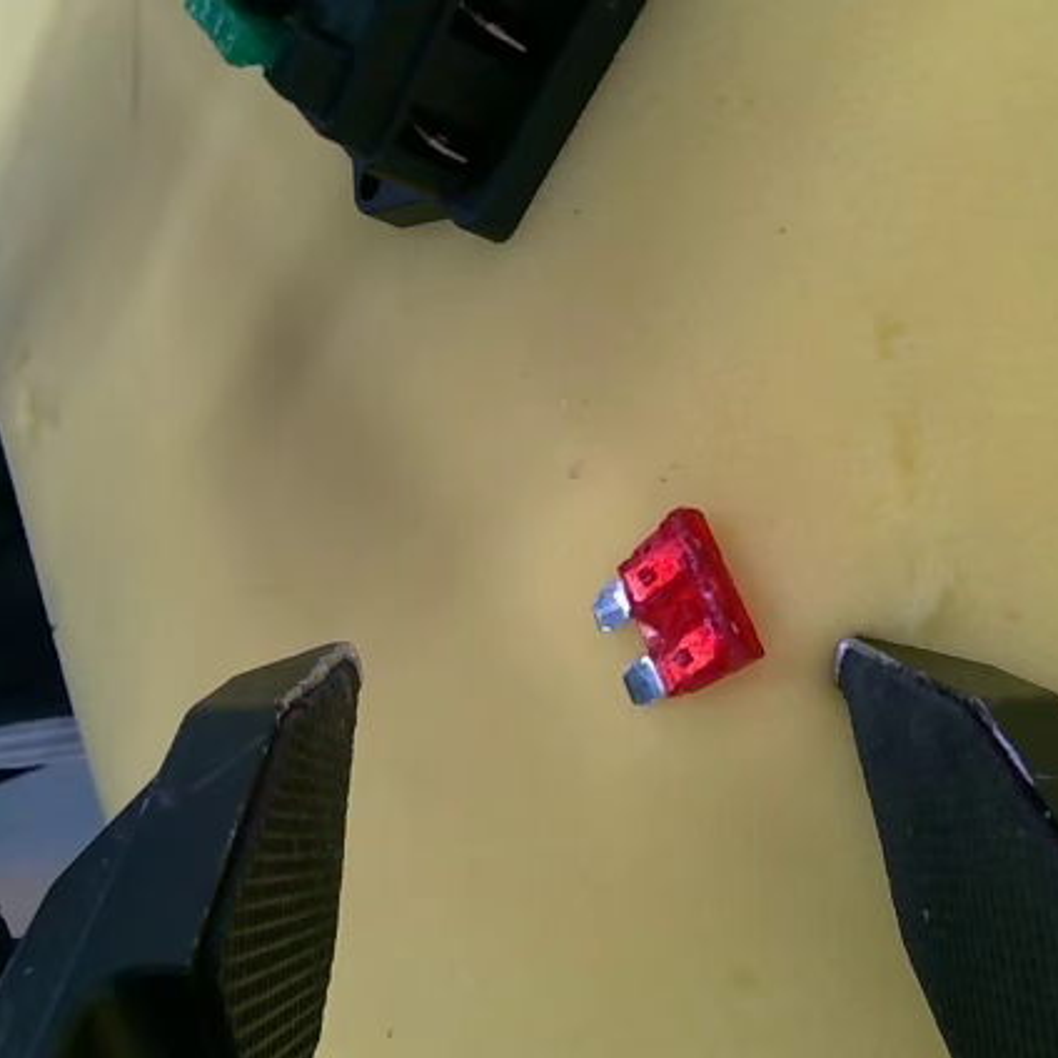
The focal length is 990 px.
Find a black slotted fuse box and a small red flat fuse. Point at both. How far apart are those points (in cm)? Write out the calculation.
Black slotted fuse box: pixel (442, 86), depth ≈ 12.4 cm
Small red flat fuse: pixel (682, 607), depth ≈ 11.0 cm
Difference in the image plane ≈ 7.1 cm
Depth difference = 12.4 − 11.0 = 1.4 cm
Total distance = √(difference in the image plane² + depth difference²) = √(7.1² + 1.4²) = 7.2 cm
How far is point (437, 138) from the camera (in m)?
0.130
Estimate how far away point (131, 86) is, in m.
0.231
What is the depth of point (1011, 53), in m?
0.088
